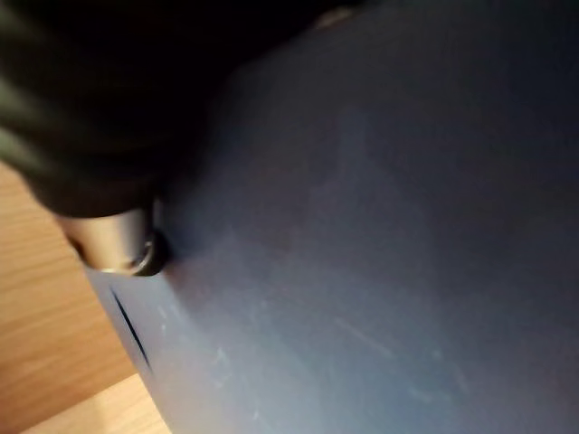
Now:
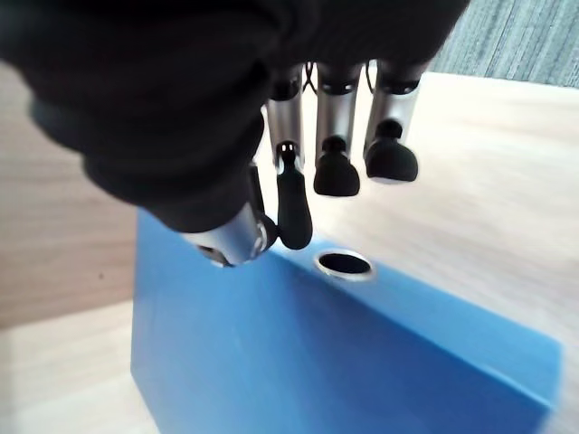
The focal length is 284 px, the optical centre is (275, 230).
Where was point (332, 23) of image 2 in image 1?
moved
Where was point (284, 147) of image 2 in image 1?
moved
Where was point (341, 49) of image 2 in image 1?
moved
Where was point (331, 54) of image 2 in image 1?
moved
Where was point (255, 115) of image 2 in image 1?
on the gripper
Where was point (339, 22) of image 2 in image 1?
moved
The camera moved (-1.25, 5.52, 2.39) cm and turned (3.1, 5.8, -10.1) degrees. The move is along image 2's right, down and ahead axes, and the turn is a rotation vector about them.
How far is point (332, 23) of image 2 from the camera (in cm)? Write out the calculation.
Match in image 1: it moved, so can't triangulate
Depth by eye ≈ 6.2 cm
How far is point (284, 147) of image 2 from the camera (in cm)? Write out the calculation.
Match in image 1: it moved, so can't triangulate
Depth by eye ≈ 14.6 cm
